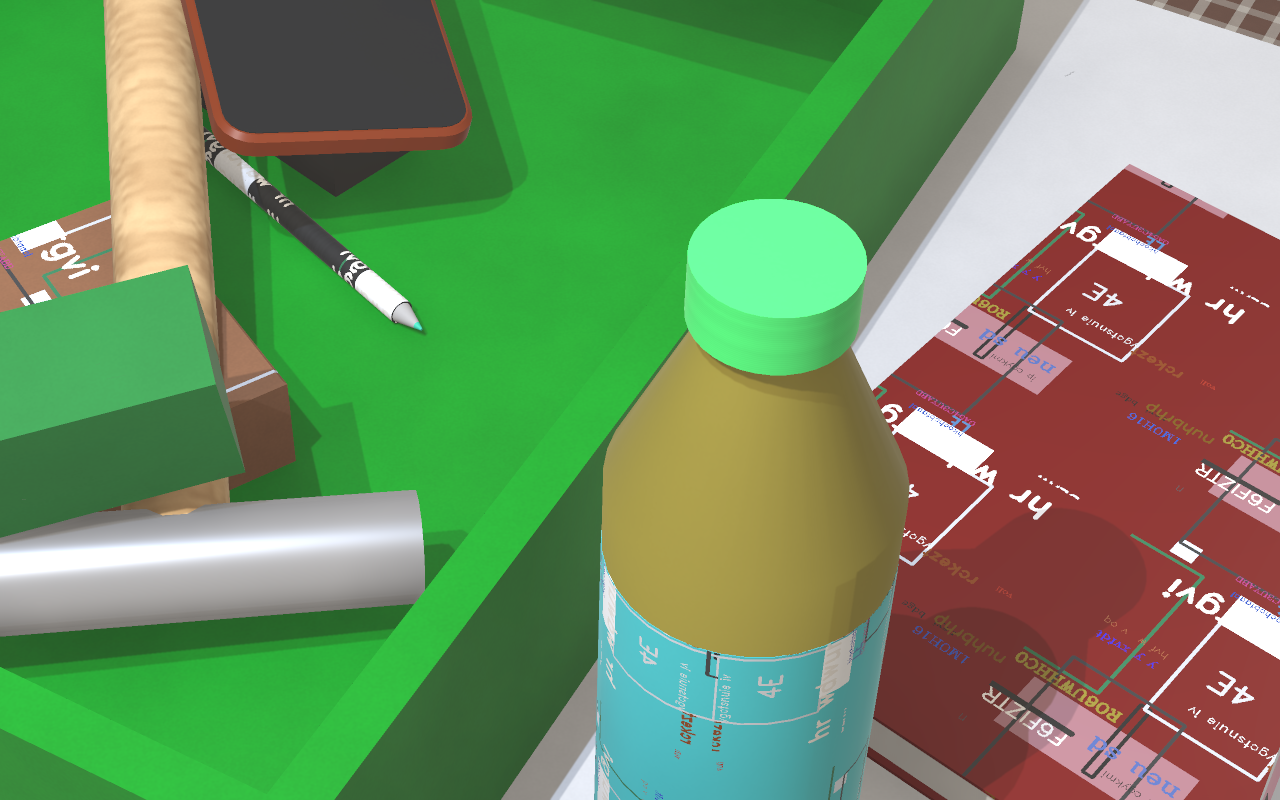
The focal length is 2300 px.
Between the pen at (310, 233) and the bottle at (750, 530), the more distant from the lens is the pen.
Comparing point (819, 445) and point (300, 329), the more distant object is point (300, 329).
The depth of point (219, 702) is 0.530 meters.
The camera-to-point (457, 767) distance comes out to 0.482 meters.
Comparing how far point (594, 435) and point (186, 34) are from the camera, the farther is point (186, 34).
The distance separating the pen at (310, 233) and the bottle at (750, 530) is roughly 0.273 meters.
